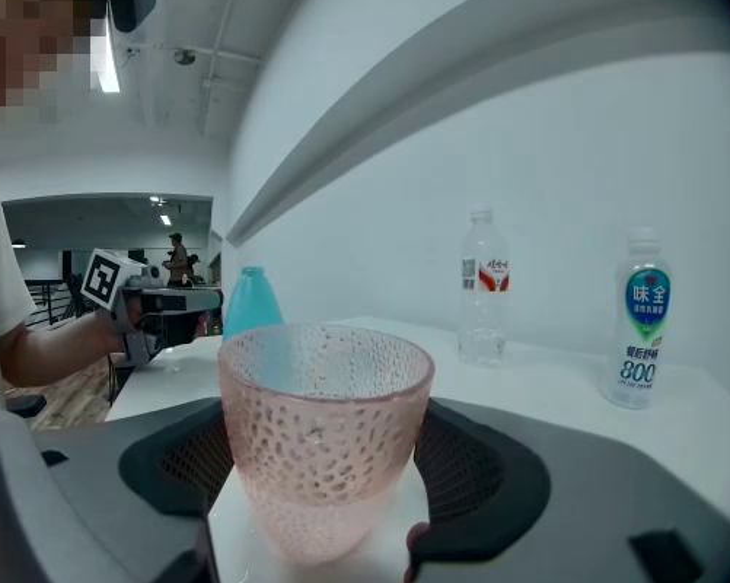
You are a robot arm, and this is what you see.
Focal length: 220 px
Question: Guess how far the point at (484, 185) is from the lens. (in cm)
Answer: It's roughly 48.3cm from the lens.

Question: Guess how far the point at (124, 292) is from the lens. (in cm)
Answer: It's roughly 17.3cm from the lens.

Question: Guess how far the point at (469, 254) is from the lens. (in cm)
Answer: It's roughly 30.7cm from the lens.

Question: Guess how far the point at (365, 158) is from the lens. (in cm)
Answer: It's roughly 77.7cm from the lens.

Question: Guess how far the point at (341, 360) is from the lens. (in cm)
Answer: It's roughly 10.0cm from the lens.

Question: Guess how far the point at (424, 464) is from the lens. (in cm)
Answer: It's roughly 7.2cm from the lens.

